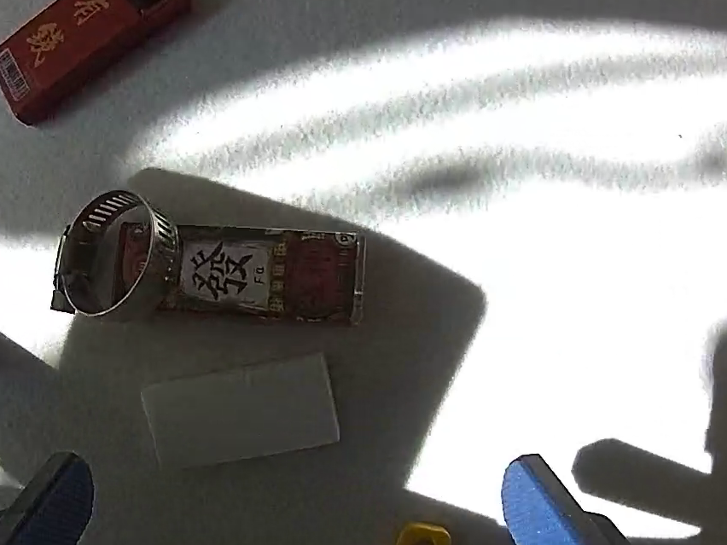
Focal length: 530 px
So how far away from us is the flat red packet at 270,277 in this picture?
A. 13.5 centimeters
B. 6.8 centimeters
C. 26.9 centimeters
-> A. 13.5 centimeters
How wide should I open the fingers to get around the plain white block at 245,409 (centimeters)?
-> 2.4 centimeters
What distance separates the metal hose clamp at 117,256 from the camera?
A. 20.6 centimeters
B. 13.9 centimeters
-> B. 13.9 centimeters
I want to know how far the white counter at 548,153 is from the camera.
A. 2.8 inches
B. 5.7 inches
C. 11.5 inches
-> B. 5.7 inches
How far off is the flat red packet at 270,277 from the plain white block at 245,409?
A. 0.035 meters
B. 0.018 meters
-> A. 0.035 meters
